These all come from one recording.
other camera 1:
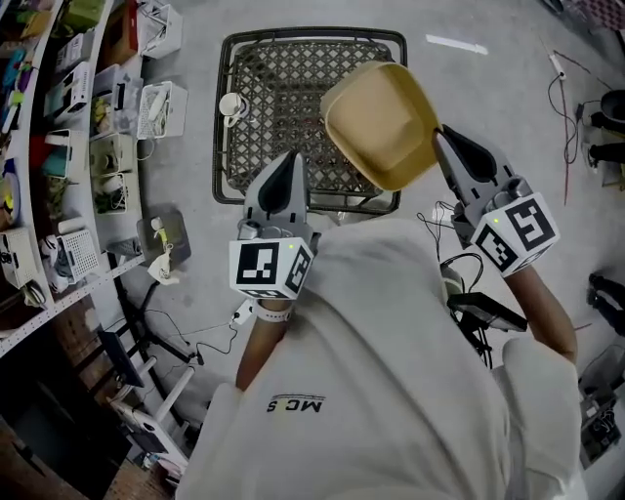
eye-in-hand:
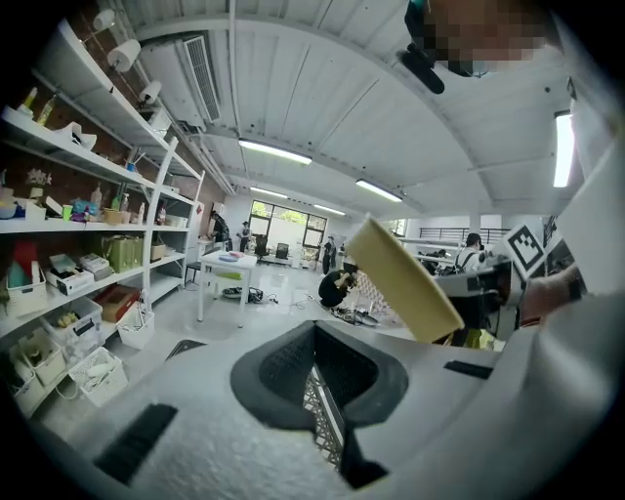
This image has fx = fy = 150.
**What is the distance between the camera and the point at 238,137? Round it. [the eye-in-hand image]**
About 1.7 m from the camera.

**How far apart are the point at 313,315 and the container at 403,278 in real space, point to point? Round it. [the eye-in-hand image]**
The distance is about 2.5 m.

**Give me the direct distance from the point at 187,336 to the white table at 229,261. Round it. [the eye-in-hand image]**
0.9 m or so.

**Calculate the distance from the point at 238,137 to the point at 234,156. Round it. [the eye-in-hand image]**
Looks like 1.7 m.

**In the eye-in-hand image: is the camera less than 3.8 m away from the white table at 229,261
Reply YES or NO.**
YES.

